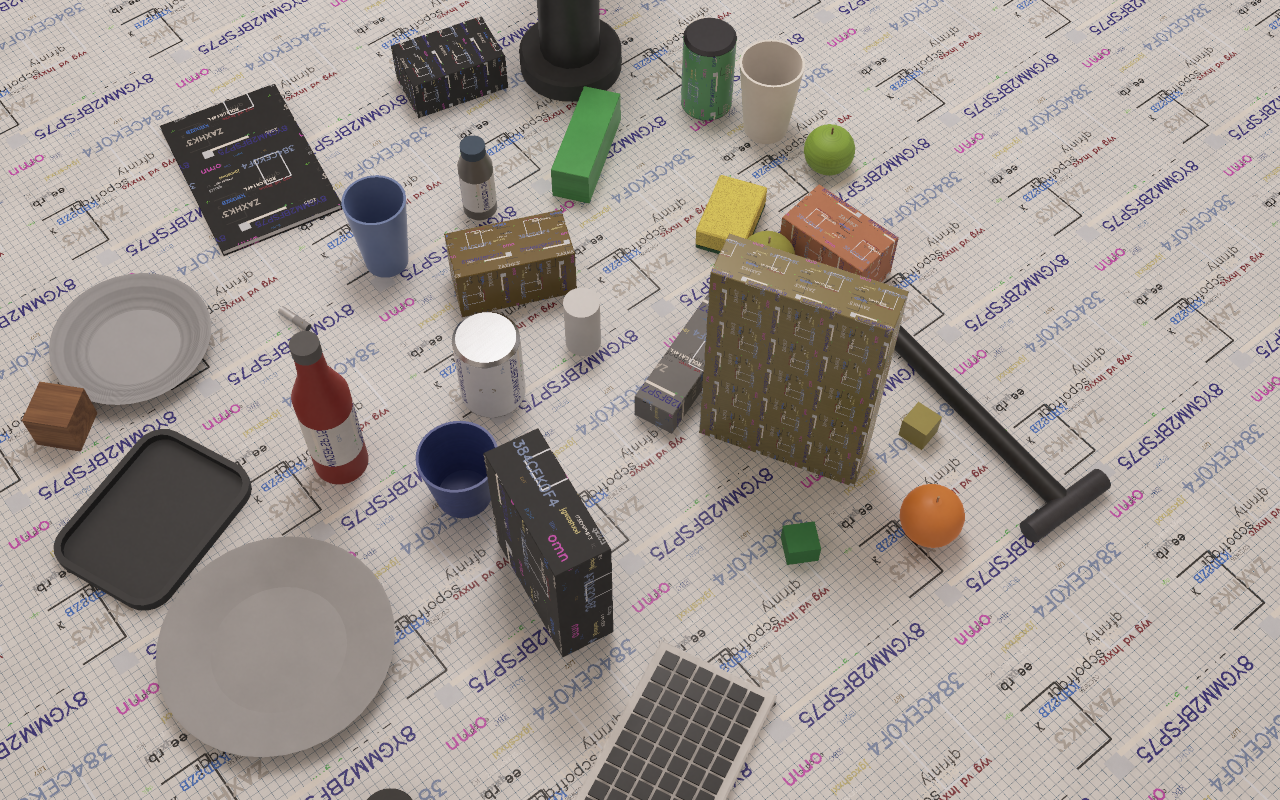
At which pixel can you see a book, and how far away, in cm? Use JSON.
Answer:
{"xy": [250, 169], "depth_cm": 192.4}

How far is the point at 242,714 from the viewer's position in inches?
61.00

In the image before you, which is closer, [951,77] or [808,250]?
[808,250]

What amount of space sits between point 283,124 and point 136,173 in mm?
191

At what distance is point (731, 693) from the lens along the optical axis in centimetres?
155.2

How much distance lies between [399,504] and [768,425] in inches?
16.15

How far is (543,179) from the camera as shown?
1.931 meters

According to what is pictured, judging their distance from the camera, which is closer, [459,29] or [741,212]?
[741,212]

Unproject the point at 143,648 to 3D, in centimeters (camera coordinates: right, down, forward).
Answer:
(-51.2, 25.6, 159.4)

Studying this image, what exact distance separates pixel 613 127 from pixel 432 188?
0.787 ft

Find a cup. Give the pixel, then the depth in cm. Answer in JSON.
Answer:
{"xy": [383, 237], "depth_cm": 177.2}

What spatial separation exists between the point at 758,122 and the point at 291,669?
0.873 m

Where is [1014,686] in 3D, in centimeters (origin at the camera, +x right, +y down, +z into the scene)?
(38.2, 29.2, 157.5)

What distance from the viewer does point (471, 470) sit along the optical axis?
1.702 meters

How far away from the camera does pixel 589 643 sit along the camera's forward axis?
1.596 m

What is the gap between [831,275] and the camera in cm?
147.9

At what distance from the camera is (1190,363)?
178.7 centimetres

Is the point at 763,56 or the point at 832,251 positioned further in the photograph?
the point at 763,56

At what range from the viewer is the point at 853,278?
1478mm
